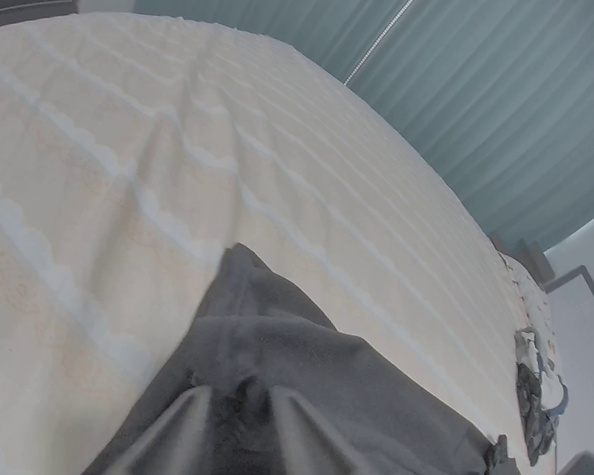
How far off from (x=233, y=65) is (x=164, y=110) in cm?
30.3

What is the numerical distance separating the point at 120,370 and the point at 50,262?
0.066 meters

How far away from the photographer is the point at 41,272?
7.8 centimetres

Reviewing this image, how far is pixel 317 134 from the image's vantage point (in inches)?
15.58

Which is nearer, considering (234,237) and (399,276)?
(234,237)

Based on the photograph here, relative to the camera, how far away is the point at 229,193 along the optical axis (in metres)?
0.188

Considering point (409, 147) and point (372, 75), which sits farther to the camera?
point (372, 75)

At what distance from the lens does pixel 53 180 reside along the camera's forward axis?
0.346 ft

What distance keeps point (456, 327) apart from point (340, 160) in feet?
0.990

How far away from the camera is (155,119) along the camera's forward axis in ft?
0.582

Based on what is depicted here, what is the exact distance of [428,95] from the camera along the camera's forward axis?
1273 millimetres

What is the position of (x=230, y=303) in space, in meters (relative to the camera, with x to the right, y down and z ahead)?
(-0.037, 0.037, 0.133)

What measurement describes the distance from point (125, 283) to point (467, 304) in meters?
0.516

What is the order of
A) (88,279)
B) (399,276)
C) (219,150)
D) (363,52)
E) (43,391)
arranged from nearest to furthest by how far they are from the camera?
(43,391), (88,279), (219,150), (399,276), (363,52)

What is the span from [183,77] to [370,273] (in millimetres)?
298

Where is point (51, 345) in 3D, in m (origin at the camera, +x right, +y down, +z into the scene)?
(-0.100, 0.044, 0.064)

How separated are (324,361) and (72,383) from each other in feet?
0.454

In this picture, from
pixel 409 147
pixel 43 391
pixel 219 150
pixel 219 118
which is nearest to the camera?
pixel 43 391

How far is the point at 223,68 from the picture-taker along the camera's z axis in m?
0.368

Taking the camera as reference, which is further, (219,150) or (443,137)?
(443,137)

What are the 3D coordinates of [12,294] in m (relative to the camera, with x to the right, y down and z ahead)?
(-0.125, 0.022, 0.062)

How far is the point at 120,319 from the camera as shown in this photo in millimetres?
94

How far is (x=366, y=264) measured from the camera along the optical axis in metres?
0.259
